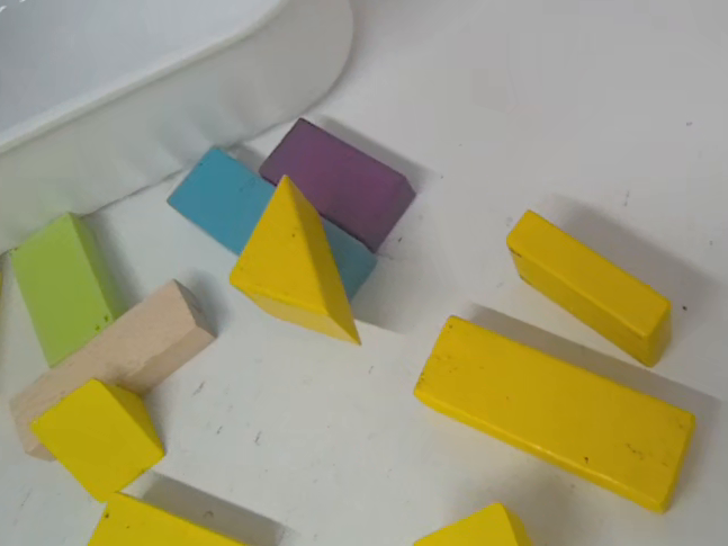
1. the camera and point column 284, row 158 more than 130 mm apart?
Yep.
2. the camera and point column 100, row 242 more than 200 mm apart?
Yep.
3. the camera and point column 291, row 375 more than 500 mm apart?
Nope.
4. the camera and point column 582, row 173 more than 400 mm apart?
Nope.
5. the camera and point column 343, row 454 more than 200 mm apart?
Yep.
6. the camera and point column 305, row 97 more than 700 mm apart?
Nope.
